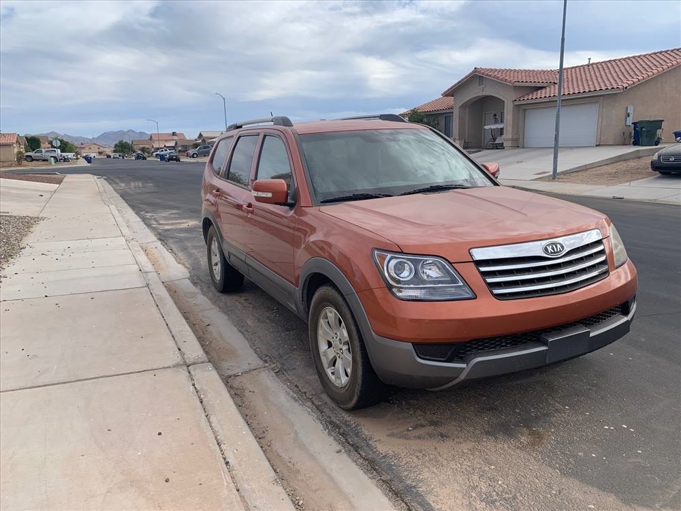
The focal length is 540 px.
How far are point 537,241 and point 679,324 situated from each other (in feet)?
8.76

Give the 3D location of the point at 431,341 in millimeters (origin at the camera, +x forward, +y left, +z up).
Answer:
(2781, -468, -443)

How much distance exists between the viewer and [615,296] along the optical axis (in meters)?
3.16

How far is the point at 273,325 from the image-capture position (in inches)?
204

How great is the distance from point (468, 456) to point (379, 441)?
507mm

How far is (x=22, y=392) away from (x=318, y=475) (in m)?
2.20

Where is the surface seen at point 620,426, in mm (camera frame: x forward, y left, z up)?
(3199, -1658, -1009)

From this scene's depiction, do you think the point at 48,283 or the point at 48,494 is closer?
the point at 48,494

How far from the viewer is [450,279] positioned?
2830 mm

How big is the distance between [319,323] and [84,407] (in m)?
1.60

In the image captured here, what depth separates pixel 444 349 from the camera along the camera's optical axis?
9.26ft

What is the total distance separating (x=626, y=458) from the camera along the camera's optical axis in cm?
290

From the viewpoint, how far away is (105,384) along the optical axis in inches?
149

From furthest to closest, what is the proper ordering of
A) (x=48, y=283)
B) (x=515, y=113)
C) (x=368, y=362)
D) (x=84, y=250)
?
1. (x=515, y=113)
2. (x=84, y=250)
3. (x=48, y=283)
4. (x=368, y=362)

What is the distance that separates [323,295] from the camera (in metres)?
3.40

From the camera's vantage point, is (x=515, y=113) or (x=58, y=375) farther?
(x=515, y=113)

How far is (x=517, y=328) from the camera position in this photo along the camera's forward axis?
2.80 metres

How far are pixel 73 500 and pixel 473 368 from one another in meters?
2.06

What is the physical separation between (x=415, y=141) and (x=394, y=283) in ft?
6.84

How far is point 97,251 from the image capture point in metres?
8.33

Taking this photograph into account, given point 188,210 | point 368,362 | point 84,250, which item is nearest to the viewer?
point 368,362

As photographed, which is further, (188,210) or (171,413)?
(188,210)

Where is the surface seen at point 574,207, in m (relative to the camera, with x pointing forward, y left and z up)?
(3.59, -1.55, 0.32)
